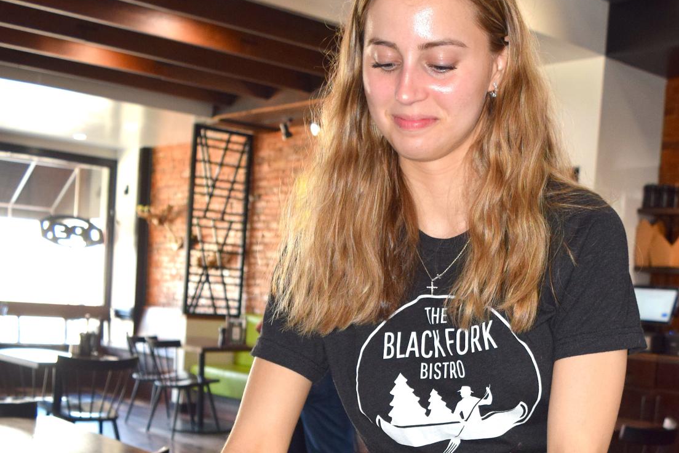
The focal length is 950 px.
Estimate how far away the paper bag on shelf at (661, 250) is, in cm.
672.3
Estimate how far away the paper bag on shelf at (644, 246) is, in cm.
677.0
